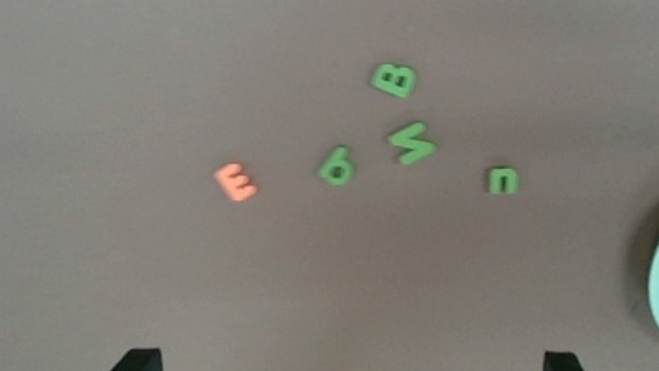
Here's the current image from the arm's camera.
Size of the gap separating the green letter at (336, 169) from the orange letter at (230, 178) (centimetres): 5.6 cm
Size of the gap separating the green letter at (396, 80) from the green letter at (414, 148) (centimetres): 2.5 cm
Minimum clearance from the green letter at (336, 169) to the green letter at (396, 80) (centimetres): 5.7 cm
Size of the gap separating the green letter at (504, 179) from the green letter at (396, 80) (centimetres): 10.2 cm
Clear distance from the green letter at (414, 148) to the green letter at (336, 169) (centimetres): 3.5 cm
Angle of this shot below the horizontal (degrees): 69°
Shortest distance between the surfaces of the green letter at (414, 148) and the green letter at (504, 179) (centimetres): 5.4 cm
